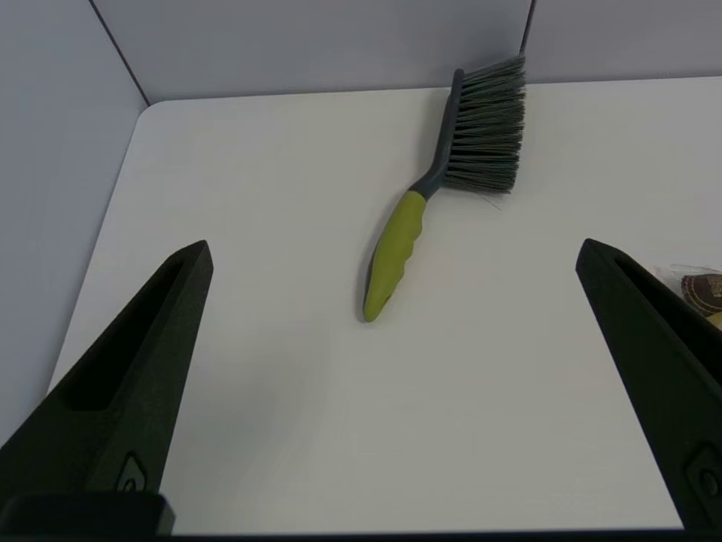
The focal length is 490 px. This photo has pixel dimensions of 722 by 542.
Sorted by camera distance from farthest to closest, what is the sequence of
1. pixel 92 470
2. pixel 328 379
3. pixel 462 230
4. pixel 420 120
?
pixel 420 120 > pixel 462 230 > pixel 328 379 > pixel 92 470

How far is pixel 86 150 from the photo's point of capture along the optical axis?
45.4 cm

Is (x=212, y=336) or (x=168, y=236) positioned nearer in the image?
(x=212, y=336)

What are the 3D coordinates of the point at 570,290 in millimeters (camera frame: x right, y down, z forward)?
(171, 16, 393)

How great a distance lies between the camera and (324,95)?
53.3 cm

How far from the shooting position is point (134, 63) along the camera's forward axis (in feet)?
1.694

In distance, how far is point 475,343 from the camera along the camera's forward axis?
1.235 feet

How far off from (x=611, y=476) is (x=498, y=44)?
0.401m

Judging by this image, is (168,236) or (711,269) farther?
(168,236)

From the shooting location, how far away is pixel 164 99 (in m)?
0.557

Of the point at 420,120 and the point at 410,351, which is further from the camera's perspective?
the point at 420,120

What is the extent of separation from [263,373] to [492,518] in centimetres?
19.3

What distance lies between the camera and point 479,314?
0.389 m

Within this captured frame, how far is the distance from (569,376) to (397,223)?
177 millimetres

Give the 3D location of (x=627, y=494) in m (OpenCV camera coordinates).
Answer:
(0.177, 0.148, 0.316)

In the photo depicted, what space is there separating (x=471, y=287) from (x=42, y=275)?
0.355m

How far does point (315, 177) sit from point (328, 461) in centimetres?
26.4

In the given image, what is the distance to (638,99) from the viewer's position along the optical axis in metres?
0.497

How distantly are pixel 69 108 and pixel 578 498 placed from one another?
514 mm

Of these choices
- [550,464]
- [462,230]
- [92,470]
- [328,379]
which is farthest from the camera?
[462,230]

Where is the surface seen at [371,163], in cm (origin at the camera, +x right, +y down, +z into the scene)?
(1.0, -10.5, 47.8)

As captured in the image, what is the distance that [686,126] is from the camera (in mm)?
474

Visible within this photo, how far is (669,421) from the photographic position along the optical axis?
0.085 m
